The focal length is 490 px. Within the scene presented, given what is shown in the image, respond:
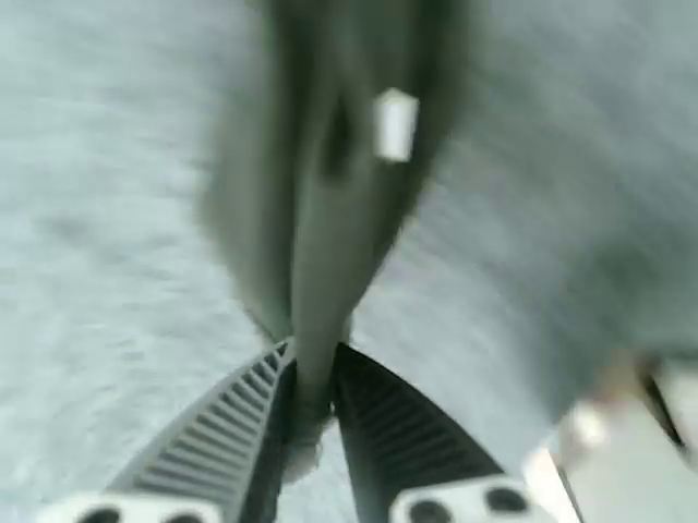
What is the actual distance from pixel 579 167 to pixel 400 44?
0.082 metres

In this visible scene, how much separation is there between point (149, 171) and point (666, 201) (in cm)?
20.0

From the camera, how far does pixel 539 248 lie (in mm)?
197

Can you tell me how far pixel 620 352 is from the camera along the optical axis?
207 mm

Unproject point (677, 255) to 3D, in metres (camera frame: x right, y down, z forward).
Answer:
(0.133, -0.001, 0.195)

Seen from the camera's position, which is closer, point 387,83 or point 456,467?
point 456,467

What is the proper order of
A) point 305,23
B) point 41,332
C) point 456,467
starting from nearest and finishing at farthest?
point 456,467 < point 305,23 < point 41,332

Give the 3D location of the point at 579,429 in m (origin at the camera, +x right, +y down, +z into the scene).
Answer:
(0.102, 0.073, 0.211)

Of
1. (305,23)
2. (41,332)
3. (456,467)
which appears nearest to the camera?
(456,467)

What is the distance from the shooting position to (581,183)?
188 mm

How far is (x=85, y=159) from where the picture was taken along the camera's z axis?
0.198 m

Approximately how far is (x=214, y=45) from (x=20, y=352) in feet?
0.569

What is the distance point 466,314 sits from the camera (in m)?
0.209

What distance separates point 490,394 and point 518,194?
8.9 centimetres

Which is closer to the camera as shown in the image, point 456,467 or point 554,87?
point 456,467

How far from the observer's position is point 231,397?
0.337 feet

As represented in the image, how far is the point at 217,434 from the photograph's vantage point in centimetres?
9.2

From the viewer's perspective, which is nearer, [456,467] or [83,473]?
[456,467]

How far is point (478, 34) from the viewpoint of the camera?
170 millimetres

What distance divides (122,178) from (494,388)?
0.588ft

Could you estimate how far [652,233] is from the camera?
193mm

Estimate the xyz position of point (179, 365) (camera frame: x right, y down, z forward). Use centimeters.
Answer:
(-7.4, 5.0, 23.2)

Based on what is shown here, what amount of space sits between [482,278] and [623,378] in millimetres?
75
